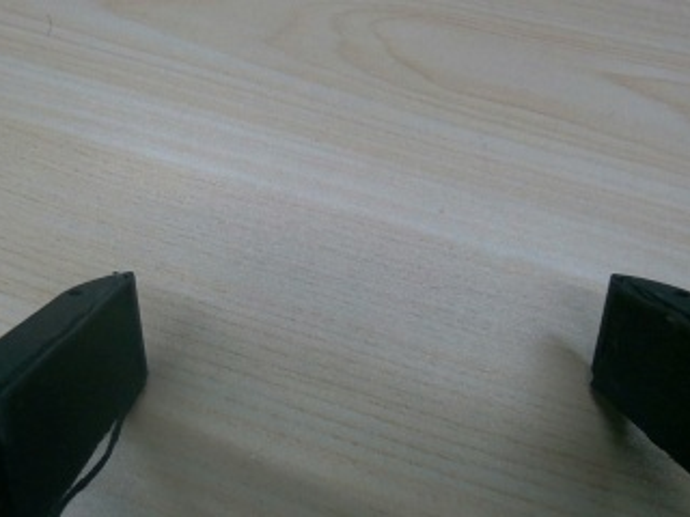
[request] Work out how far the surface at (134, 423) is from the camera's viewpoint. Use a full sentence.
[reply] Seen from the camera, the surface at (134, 423) lies at a depth of 91 millimetres.
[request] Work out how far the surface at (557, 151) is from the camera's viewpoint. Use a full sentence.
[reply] Seen from the camera, the surface at (557, 151) lies at a depth of 127 millimetres.
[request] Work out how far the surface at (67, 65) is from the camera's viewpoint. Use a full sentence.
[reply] Seen from the camera, the surface at (67, 65) lies at a depth of 136 millimetres.
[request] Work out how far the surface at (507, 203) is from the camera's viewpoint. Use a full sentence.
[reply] Seen from the camera, the surface at (507, 203) lies at a depth of 119 millimetres.
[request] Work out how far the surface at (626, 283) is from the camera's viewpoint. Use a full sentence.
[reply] Seen from the camera, the surface at (626, 283) lies at a depth of 79 millimetres.
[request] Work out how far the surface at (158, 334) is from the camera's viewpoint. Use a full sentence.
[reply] Seen from the camera, the surface at (158, 334) lies at a depth of 100 millimetres.
